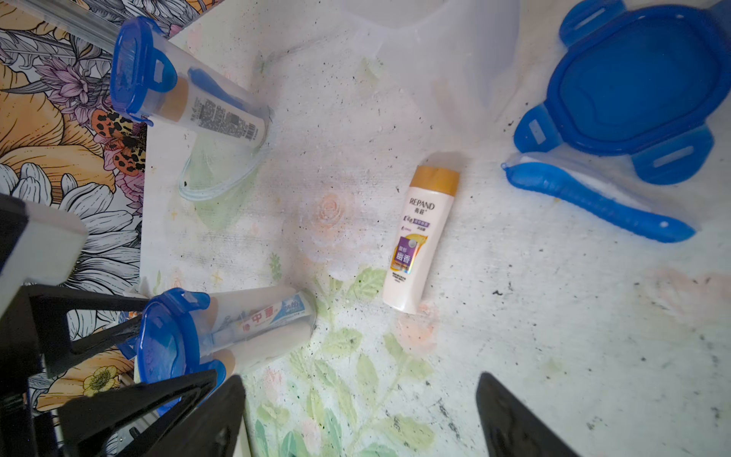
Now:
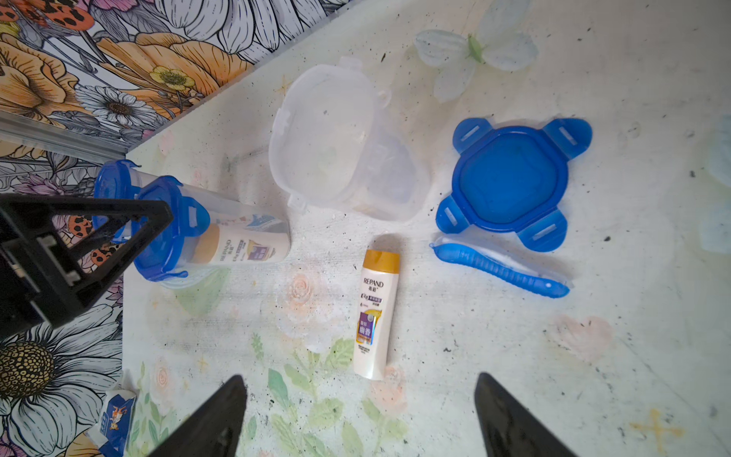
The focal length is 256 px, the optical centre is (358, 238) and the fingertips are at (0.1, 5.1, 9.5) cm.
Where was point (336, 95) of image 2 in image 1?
out of view
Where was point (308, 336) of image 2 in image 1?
[332, 262]
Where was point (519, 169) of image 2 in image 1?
[656, 69]
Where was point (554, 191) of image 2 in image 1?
[704, 100]
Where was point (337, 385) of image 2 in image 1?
[358, 316]
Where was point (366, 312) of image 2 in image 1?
[407, 237]
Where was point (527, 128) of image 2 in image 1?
[685, 8]
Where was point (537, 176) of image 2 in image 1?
[682, 80]
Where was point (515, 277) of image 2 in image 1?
[615, 212]
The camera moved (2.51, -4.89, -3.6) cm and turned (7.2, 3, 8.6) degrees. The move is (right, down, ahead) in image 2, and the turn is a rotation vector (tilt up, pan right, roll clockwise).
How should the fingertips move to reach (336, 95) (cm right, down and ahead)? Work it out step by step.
Match in image 1: out of view, so can't triangulate
Depth by eye ≈ 16.1 cm
Right of the camera ≈ -1.4 cm
Down from the camera ≈ -8.4 cm
From the fingertips = (right, down, depth) − fingertips = (-1.4, -8.4, 16.1) − (0.1, 5.1, 9.5) = (-1.5, -13.5, 6.6) cm
Would the fingertips close on that exact spot? no
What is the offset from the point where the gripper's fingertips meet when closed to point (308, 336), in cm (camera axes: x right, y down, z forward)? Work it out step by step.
Match in image 1: (332, 262)
Lens distortion: small, but non-square pixels can throw off triangulation
Depth by eye ≈ 32.7 cm
Right of the camera ≈ -6.4 cm
Down from the camera ≈ 11.6 cm
From the fingertips = (right, down, depth) − fingertips = (-6.4, 11.6, 32.7) − (0.1, 5.1, 9.5) = (-6.5, 6.5, 23.2) cm
Would the fingertips close on that exact spot? no
